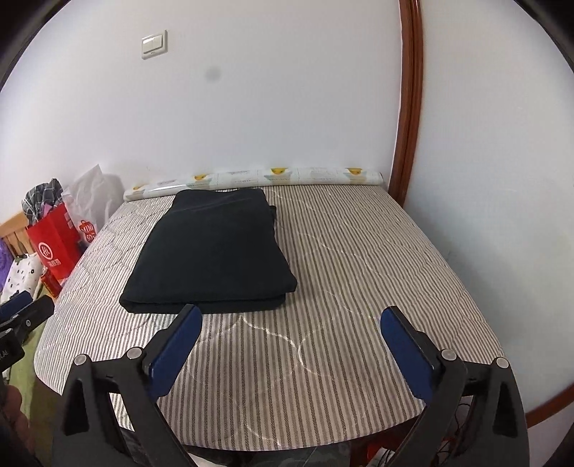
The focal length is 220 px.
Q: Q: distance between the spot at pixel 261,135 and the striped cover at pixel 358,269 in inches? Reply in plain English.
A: Estimated: 19.7 inches.
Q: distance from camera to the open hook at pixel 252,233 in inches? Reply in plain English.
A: I don't see any open hook in this image.
